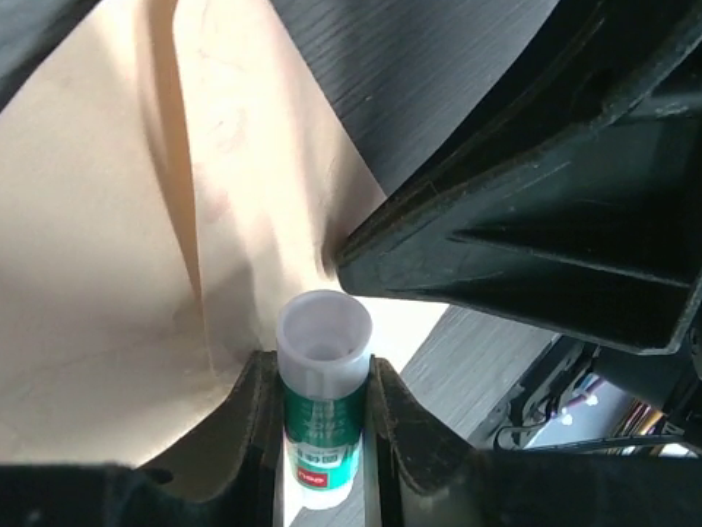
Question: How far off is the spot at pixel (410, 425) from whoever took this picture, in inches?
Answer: 3.6 in, roughly.

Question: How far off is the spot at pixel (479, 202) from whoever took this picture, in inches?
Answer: 4.6 in, roughly.

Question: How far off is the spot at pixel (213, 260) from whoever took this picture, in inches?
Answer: 4.7 in, roughly.

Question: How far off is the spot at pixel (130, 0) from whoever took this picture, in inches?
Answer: 3.4 in, roughly.

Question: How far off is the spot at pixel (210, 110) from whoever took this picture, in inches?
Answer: 4.1 in, roughly.

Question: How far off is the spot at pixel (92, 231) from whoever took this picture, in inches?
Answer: 3.9 in, roughly.

